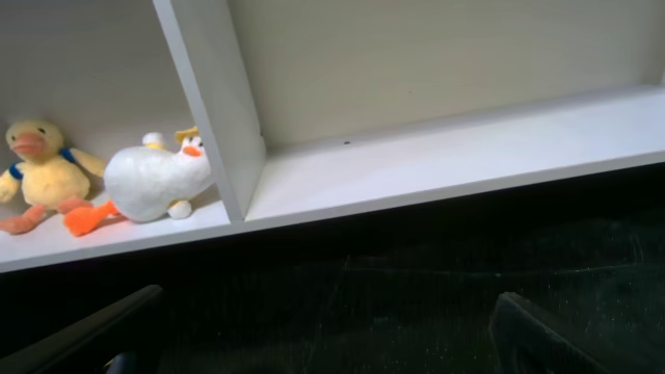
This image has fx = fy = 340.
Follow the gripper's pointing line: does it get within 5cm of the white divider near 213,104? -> No.
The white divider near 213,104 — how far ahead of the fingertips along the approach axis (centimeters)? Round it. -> Approx. 22cm.
